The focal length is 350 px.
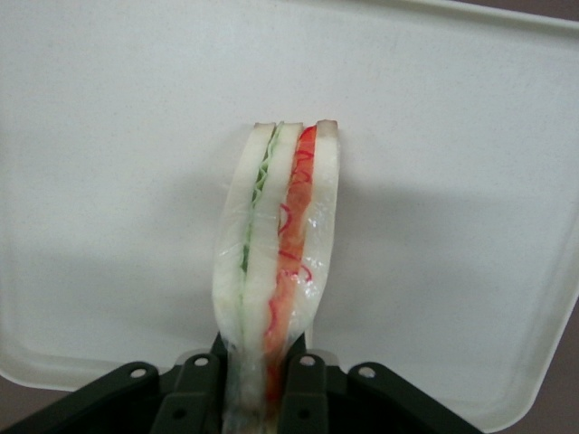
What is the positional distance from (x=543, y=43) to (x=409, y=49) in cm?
7.2

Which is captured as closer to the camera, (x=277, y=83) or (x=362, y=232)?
(x=277, y=83)

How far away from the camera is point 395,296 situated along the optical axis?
23.1 centimetres

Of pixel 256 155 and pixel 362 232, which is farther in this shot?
pixel 362 232

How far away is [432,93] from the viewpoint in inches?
7.70

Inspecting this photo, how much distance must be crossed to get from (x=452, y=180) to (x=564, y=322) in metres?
0.131

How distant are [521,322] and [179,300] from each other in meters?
0.232

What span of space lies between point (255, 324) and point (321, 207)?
0.051m

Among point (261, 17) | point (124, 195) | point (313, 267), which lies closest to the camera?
point (313, 267)

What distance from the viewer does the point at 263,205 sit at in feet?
0.459

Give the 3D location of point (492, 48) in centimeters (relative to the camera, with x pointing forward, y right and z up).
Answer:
(18.9, 10.9, 9.4)

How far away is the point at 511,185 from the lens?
211 millimetres

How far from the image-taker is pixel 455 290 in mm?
231

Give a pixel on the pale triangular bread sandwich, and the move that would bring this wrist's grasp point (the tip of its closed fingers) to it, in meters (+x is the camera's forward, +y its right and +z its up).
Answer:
(277, 263), offset (-0.035, 0.007, 0.037)

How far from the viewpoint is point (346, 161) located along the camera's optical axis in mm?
206

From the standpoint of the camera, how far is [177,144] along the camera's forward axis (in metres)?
0.203

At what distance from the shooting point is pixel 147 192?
211 mm

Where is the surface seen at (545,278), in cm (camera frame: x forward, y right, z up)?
(22.8, 16.6, -3.7)
